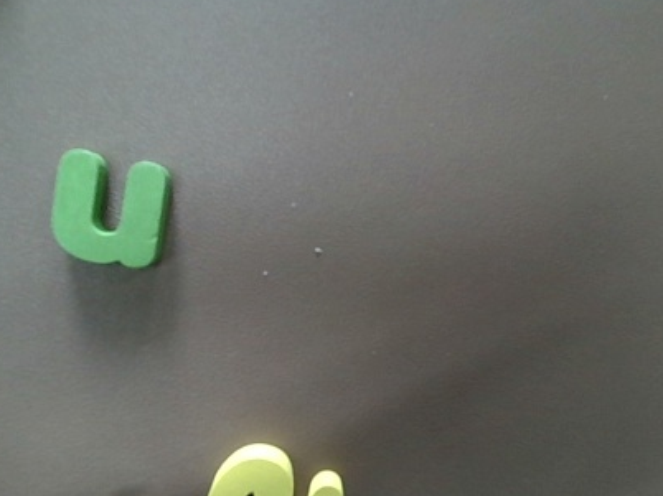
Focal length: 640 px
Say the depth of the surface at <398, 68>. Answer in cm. The depth is 15.3 cm.
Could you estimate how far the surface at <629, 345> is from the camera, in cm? Close to 16.3 cm.
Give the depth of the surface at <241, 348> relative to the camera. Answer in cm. It's about 15.3 cm away.
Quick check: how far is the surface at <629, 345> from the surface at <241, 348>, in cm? That's roughly 10.0 cm.
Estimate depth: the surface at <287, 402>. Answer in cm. It's 15.5 cm away.
